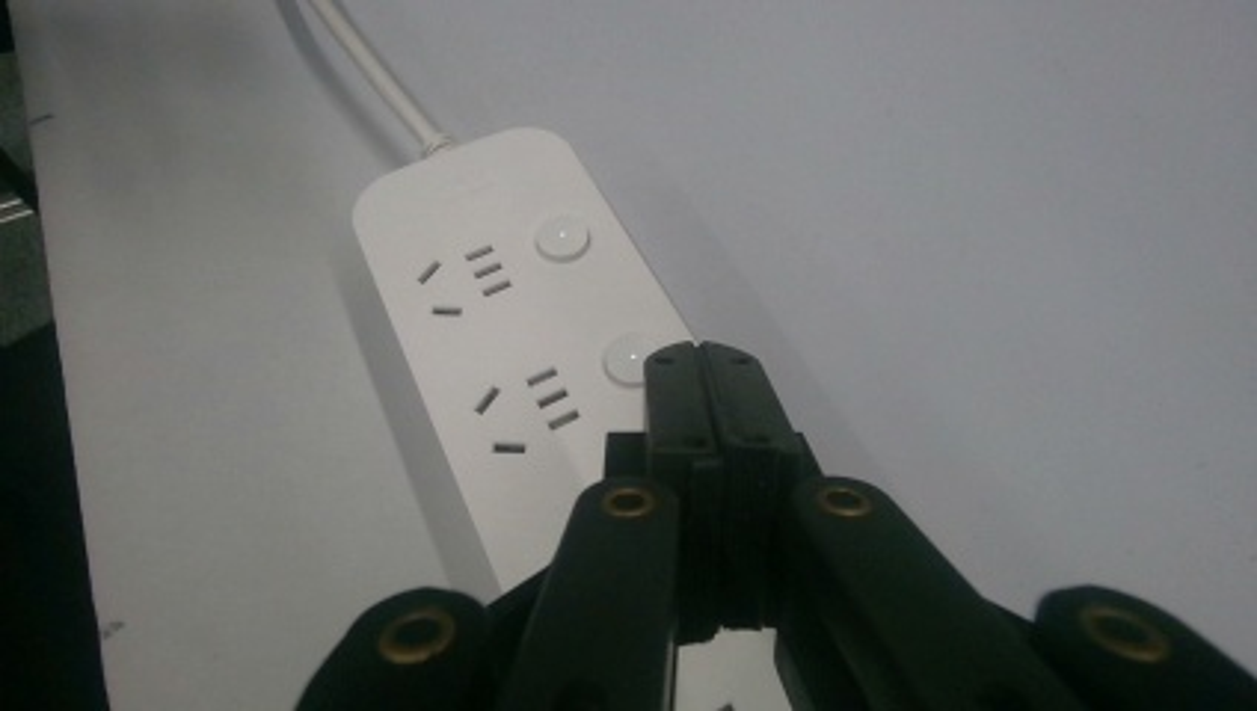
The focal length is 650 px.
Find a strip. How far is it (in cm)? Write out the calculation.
Position in the image: (490, 330)
Opposite edges: (421, 391), (662, 292)
Apparent span = √((662 − 421)² + (391 − 292)²) = 261 px
True span ≈ 6.6 cm
Depth = focal length × true span ÷ apparent span = 650 × 6.6 ÷ 261 = 16.4 cm
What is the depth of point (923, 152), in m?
0.236
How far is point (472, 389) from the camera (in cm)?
15.8
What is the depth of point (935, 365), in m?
0.197
